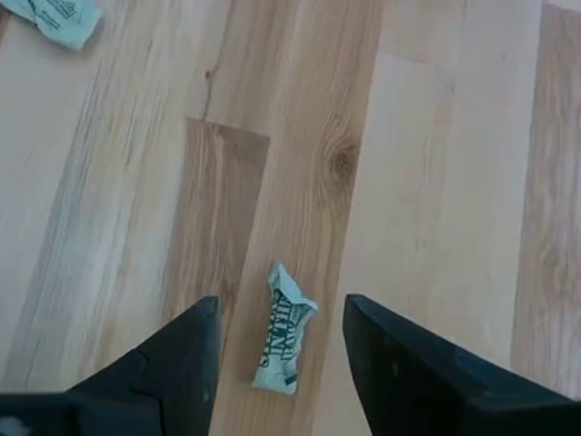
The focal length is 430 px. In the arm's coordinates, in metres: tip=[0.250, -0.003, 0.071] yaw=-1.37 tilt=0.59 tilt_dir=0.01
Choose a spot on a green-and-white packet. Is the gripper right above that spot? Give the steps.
Green-and-white packet: pixel (293, 307)
Spot straight below the gripper: (249, 325)
Gap right in the image: about 0.016 m
Gap up in the image: about 0.007 m
Image right, in the arm's axes = (cos(yaw), sin(yaw)) = (cos(-1.37), sin(-1.37)) = (0.199, -0.980)
Image up, in the arm's axes = (-sin(yaw), cos(yaw)) = (0.980, 0.199)
Move = gap right * image right + gap up * image up = 0.016 * (0.199, -0.980) + 0.007 * (0.980, 0.199) = (0.010, -0.014) m
New position = tip + move = (0.250, -0.003) + (0.010, -0.014) = (0.260, -0.017) m
Length of the move = sqrt(0.010^2 + (-0.014)^2) = 0.017 m
Lined up (within 0.02 m)? 0.017 < 0.02, so yes
